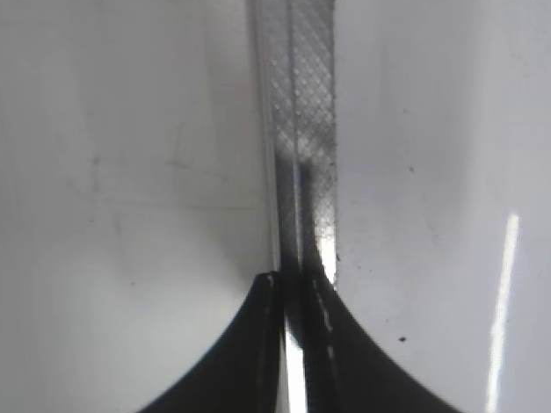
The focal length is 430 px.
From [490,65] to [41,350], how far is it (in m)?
0.137

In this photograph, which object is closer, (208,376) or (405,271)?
(208,376)

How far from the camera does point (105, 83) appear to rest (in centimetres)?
9.5

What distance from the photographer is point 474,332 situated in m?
0.127

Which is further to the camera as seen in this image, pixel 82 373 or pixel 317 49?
pixel 82 373

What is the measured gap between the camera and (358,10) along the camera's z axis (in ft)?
0.309

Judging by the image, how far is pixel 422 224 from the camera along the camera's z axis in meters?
0.113

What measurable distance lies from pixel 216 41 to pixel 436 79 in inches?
2.01

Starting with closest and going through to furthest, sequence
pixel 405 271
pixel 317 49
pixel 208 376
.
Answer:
pixel 208 376 < pixel 317 49 < pixel 405 271

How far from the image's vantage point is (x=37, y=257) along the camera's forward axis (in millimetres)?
111

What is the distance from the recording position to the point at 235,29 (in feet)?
0.305

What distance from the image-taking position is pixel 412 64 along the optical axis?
9.9cm

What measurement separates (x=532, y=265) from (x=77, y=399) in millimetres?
134

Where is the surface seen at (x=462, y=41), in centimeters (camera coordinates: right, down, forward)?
(4.3, -3.8, 9.9)

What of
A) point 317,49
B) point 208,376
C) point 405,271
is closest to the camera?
point 208,376

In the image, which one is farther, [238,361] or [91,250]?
[91,250]

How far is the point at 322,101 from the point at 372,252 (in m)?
0.042

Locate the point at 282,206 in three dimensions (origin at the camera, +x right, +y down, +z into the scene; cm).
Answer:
(0.2, 0.0, 10.6)

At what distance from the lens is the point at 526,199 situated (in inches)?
4.48

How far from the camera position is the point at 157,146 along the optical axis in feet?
0.328

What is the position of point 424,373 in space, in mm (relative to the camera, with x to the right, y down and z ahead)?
(44, 49, 130)

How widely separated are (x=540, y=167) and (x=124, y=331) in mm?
118

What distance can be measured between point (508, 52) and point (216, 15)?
0.226 ft
